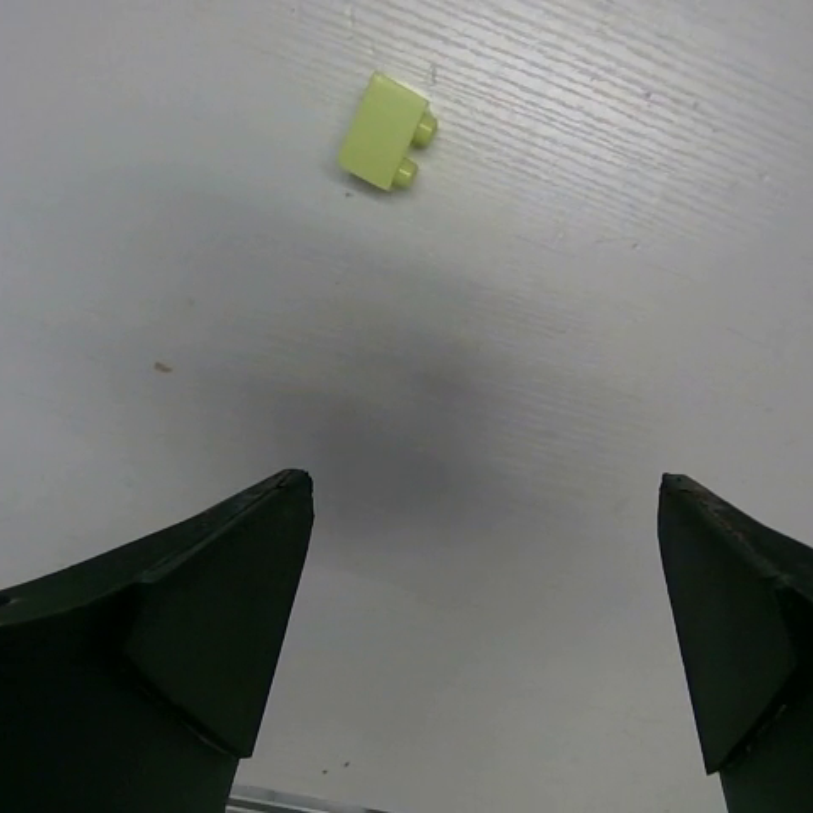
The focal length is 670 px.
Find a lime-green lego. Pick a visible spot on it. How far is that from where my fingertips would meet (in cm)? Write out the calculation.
Where the fingertips would meet: pixel (481, 487), depth: about 14.9 cm
Lime-green lego: pixel (392, 119), depth: about 21.2 cm
Forward = object depth - fingertip depth = 21.2 - 14.9 = 6.3 cm
Right of the fingertips: about -3.1 cm
Down from the fingertips: about -11.1 cm
Total distance = sqrt(forward^2 + right^2 + down^2) = sqrt(6.3^2 + (-3.1)^2 + (-11.1)^2) = 13.1 cm
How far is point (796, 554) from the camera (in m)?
0.095
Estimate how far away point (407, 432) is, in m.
0.279
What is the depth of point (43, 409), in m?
0.265
